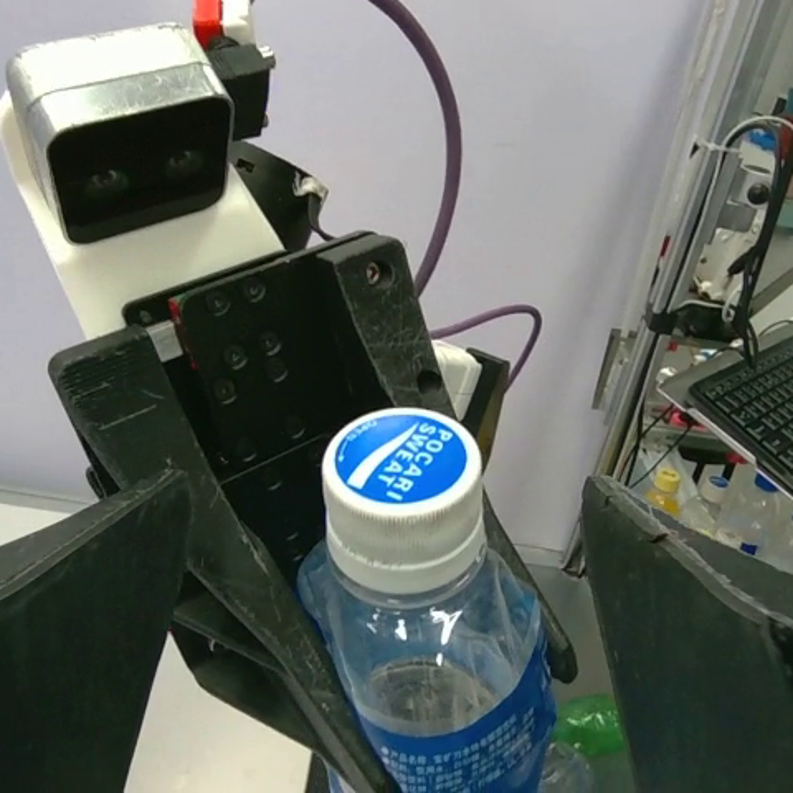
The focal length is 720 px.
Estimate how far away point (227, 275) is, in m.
0.194
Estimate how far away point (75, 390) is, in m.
0.155
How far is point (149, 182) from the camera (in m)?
0.170
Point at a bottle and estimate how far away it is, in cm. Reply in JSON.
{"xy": [425, 612], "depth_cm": 13.2}
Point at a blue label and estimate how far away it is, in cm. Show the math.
Position in the image: (400, 455)
Endpoints: (336, 459), (466, 459)
Size in the image = 466 - 336 = 130 px
Actual size ≈ 2.4 cm
Distance from the camera = focal length * actual size / size in the image = 720 * 2.4 / 130 = 13.3 cm
